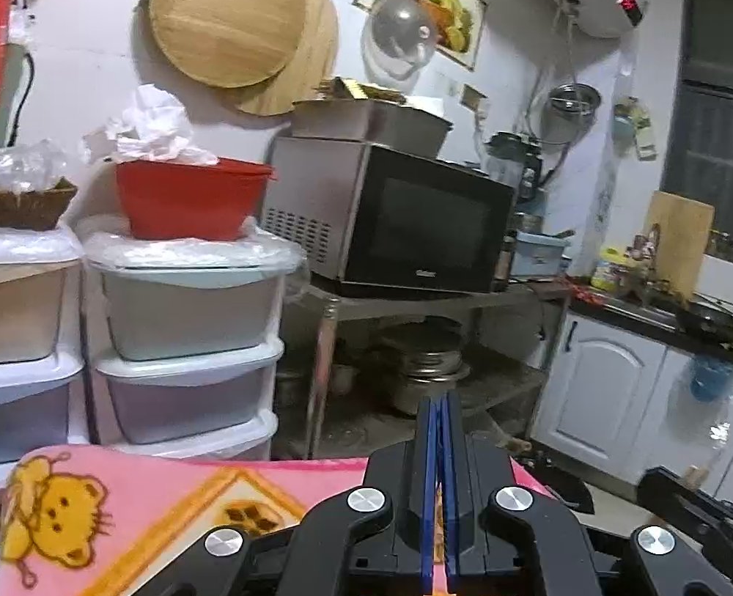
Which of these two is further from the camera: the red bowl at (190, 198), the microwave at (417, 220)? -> the microwave
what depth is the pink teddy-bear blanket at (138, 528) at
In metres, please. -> 0.451 m
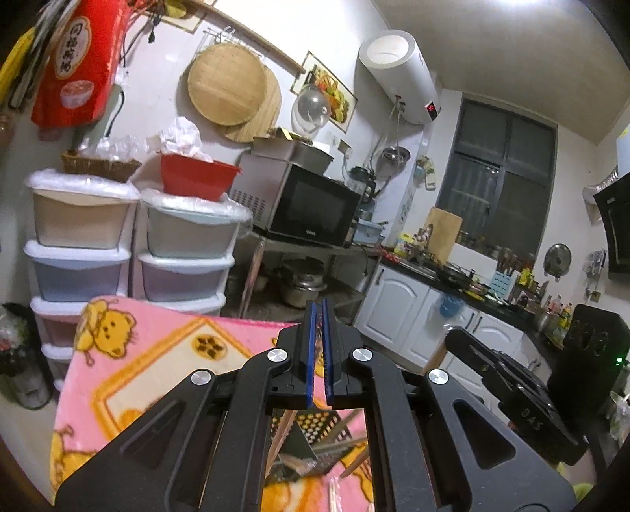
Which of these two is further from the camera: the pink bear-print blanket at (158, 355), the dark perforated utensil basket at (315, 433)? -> the pink bear-print blanket
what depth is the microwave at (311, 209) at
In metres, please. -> 0.928 m
